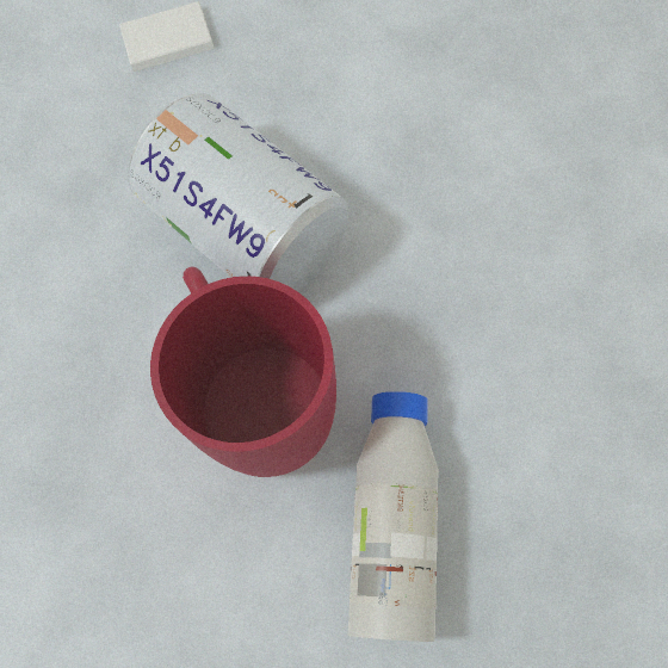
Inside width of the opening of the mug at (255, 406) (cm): 8 cm
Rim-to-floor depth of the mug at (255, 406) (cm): 9 cm
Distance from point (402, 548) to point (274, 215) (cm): 18 cm
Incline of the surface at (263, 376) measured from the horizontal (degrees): 0°
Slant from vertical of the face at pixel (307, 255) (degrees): 0°
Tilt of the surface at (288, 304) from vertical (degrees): 0°
